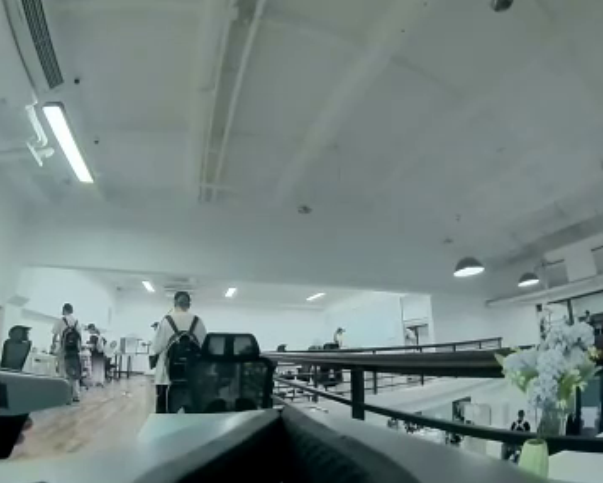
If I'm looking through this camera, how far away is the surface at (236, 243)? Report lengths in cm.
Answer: Estimated at 388.8 cm.
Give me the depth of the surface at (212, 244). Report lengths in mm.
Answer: 3748 mm from the camera.
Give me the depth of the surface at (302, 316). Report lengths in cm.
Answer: Maybe 541.3 cm.
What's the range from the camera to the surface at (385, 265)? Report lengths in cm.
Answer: Its depth is about 469.9 cm.
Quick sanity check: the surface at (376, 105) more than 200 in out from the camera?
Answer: no
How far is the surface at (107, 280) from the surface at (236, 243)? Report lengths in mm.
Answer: Straight line: 3208 mm.
